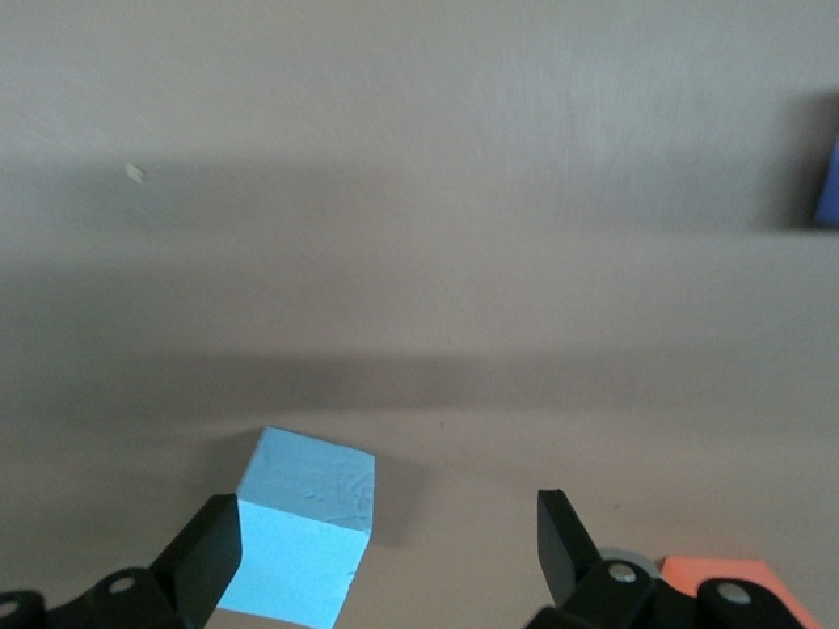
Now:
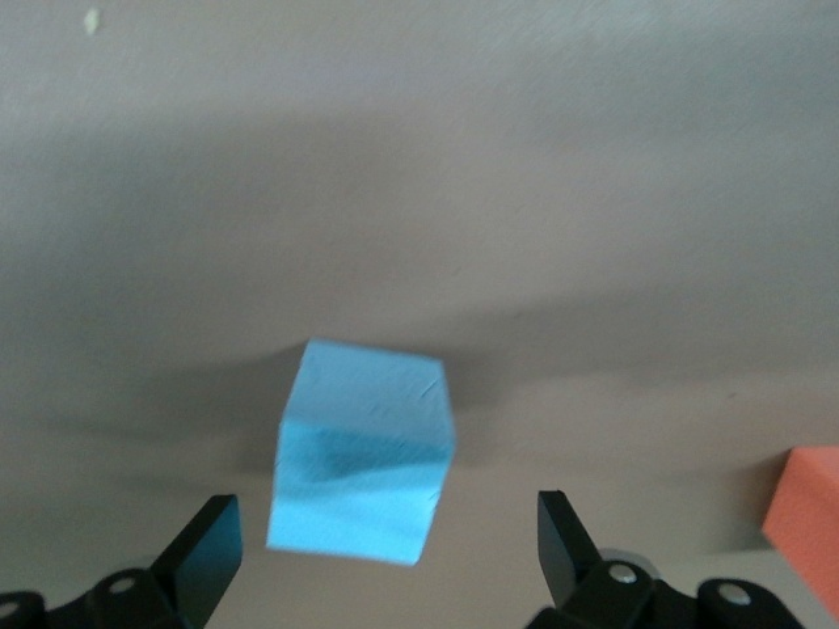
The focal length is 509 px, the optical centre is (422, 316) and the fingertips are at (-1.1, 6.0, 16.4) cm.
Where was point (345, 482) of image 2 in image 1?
[278, 557]
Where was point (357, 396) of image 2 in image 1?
[299, 482]
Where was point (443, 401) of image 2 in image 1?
[370, 492]
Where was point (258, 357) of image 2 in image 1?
[220, 437]
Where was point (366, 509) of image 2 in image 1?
[292, 580]
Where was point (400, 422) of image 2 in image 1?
[331, 508]
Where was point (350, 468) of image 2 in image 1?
[284, 543]
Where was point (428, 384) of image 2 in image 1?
[359, 476]
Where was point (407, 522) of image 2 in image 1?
[326, 592]
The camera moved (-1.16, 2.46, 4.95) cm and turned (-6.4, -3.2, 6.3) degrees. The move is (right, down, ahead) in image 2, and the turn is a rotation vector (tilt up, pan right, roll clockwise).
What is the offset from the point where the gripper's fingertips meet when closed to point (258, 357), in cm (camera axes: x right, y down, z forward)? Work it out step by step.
Match in image 1: (220, 437)
Lens distortion: small
With the camera's turn undone = (220, 437) rotated by (6.4, 3.2, -6.3) degrees = (267, 395)
Parallax in y = 395 - 357 = 38 px
Pixels from centre = 395 - 316 = 79 px
Depth = (focal length * move down - pixels from centre * move ahead) / parallax = (509 * 2.46 - 79 * 4.95) / 38 = (1252.14 - 391.05) / 38 = 861.09 / 38 = 22.7 cm
Right of the camera = (x - centre x) * depth / focal length = (258 - 422) * 22.7 / 509 = -7.3 cm
Down from the camera = (y - centre y) * depth / focal length = (357 - 316) * 22.7 / 509 = 1.8 cm
From the fingertips = (right, down, depth) - fingertips = (-7.3, 1.8, 22.7) - (-1.1, 6.0, 16.4) = (-6.2, -4.2, 6.3) cm
Is that point where the fingertips would close? no
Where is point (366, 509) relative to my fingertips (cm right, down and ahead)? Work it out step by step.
Match in image 1: (292, 580)
Lens distortion: small
With the camera's turn undone = (292, 580) rotated by (6.4, 3.2, -6.3) degrees = (352, 519)
Parallax in x = 352 - 366 = -14 px
Pixels from centre = 352 - 422 = -70 px
Depth = (focal length * move right - pixels from centre * move ahead) / parallax = (509 * (-1.16) - (-70) * 4.95) / (-14) = (-590.44 - (-346.5)) / (-14) = -243.94 / (-14) = 17.4 cm
Right of the camera = (x - centre x) * depth / focal length = (366 - 422) * 17.4 / 509 = -1.9 cm
Down from the camera = (y - centre y) * depth / focal length = (509 - 316) * 17.4 / 509 = 6.6 cm
From the fingertips = (right, down, depth) - fingertips = (-1.9, 6.6, 17.4) - (-1.1, 6.0, 16.4) = (-0.8, 0.6, 1.0) cm
Is that point where the fingertips would close? maybe
